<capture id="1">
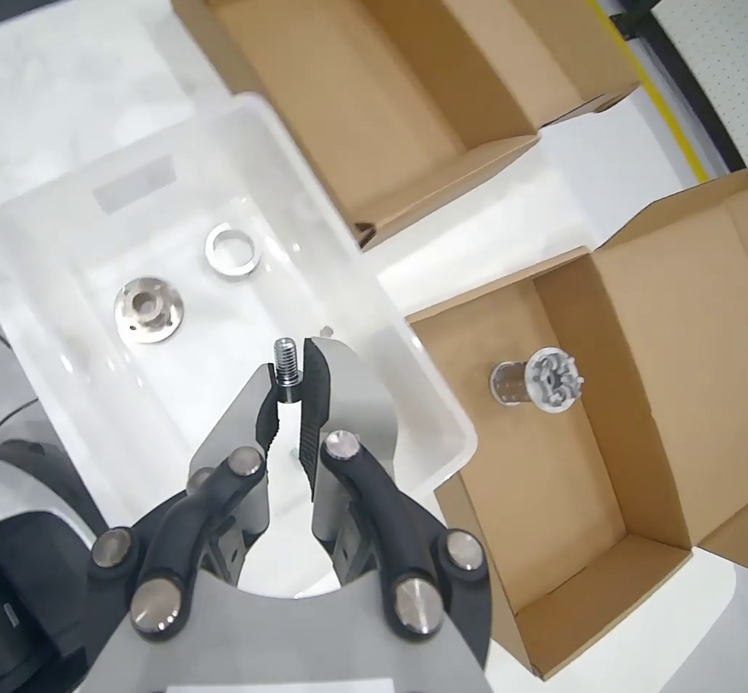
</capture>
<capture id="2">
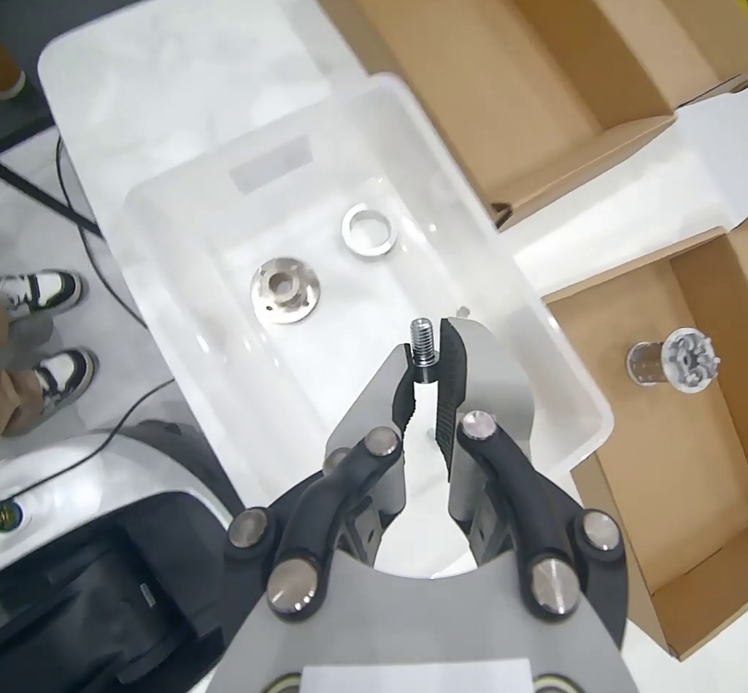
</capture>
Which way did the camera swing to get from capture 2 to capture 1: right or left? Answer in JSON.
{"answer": "right"}
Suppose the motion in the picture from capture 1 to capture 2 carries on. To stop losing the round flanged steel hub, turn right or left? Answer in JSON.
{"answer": "right"}
